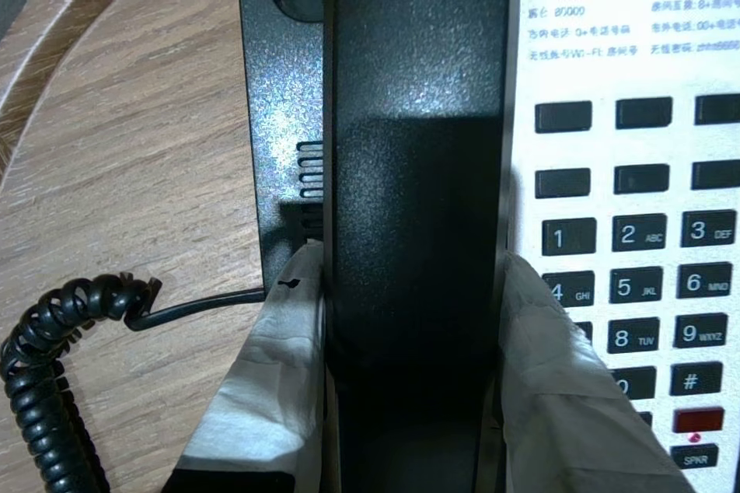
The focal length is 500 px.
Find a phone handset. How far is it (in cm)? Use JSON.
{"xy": [417, 232], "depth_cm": 11.2}
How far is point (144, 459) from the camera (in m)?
0.185
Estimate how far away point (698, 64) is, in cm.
13.2
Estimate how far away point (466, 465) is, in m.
0.123
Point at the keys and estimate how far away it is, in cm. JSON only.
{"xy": [646, 232], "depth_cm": 14.0}
